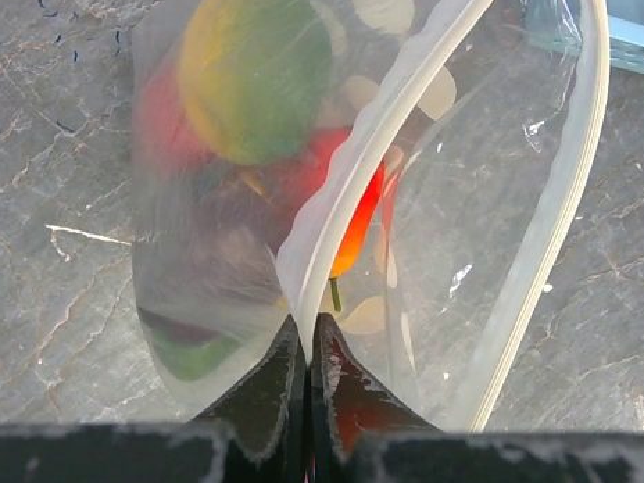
Prompt: What distance separates the spot at (336, 28) from the camera?
Response: The spot at (336, 28) appears at a camera distance of 0.344 m.

Prompt: Would you say the spot at (555, 294) sits under 0.24 m away from the camera?
Response: No

Prompt: Which of the two, the spot at (480, 38) or the spot at (343, 346), is further from the camera?
Response: Out of the spot at (480, 38) and the spot at (343, 346), the one further from the camera is the spot at (480, 38).

Prompt: In three-dimensional space, how far apart are the spot at (376, 257) and the spot at (336, 28)?
Response: Taking depth into account, the spot at (376, 257) and the spot at (336, 28) are 0.149 m apart.

Prompt: need distance the spot at (343, 346) to the spot at (429, 199)
Response: The distance of the spot at (343, 346) from the spot at (429, 199) is about 0.265 m.

Prompt: What's the depth of the spot at (429, 199) in this frame?
Response: The distance between the lens and the spot at (429, 199) is 0.369 m.

